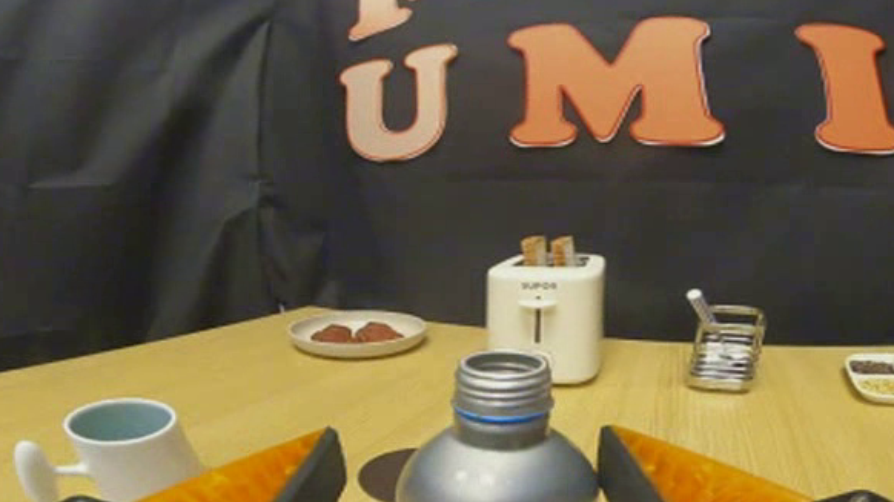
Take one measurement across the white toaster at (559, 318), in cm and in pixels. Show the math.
True span ≈ 12.9 cm
Opposite edges: (487, 317), (602, 319)
Span in pixels = √((602 − 487)² + (319 − 317)²) = 115 px
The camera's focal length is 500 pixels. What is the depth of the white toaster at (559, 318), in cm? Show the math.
Depth = focal length × true span / span in pixels = 500 × 12.9 / 115 = 56.1 cm
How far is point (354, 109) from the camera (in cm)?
105.3
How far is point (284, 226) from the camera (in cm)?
112.8
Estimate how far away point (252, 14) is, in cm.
106.1
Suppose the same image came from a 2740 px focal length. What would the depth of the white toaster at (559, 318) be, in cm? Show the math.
Depth = focal length × true span / span in pixels = 2740 × 12.9 / 115 = 307.4 cm
